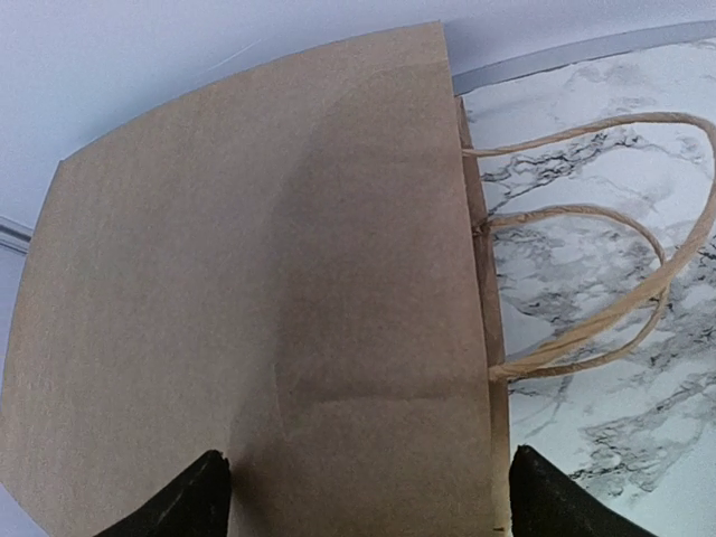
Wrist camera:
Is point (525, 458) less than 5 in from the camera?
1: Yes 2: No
1: Yes

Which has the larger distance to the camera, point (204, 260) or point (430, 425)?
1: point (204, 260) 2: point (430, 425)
1: point (204, 260)

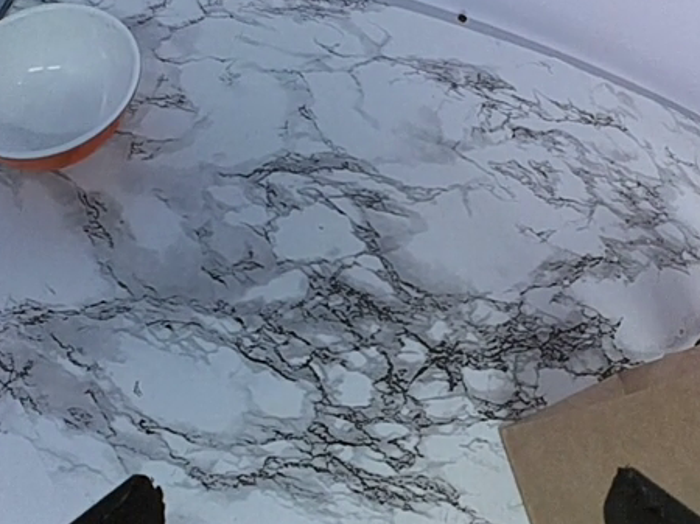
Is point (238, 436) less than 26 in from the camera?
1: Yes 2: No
1: Yes

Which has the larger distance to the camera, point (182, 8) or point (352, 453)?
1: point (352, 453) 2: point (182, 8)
2: point (182, 8)

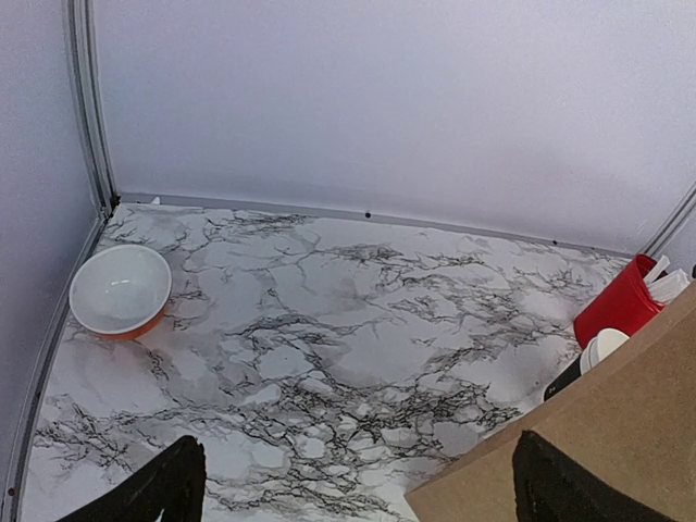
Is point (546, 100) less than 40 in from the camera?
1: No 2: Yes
2: Yes

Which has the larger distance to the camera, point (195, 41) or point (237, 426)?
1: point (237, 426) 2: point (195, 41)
2: point (195, 41)

